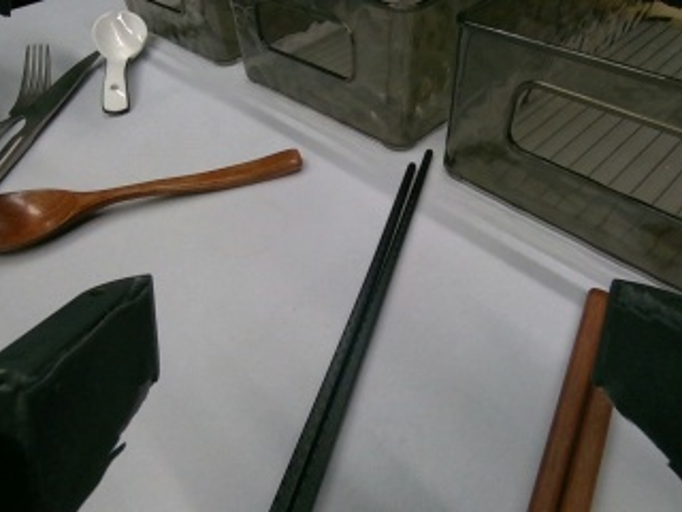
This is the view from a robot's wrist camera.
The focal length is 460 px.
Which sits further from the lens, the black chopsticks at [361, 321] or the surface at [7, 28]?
the surface at [7, 28]
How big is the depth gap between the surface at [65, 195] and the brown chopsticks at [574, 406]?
roughly 80 millimetres
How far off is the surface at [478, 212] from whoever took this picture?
roughly 220 millimetres
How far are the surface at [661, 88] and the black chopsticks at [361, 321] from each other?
roughly 127 millimetres
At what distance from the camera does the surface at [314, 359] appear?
roughly 174 millimetres
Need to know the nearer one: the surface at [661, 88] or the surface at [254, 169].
the surface at [661, 88]
